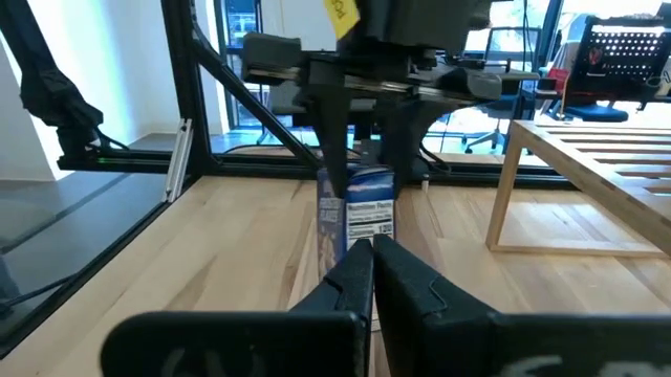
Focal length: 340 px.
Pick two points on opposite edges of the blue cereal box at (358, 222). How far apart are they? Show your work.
Physical size ≈ 5.8 cm
Edge pixels: (318, 222), (393, 222)
Apparent size = 393 - 318 = 75 px
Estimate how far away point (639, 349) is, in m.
0.035
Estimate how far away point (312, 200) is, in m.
0.563
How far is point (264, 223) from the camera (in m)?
0.495
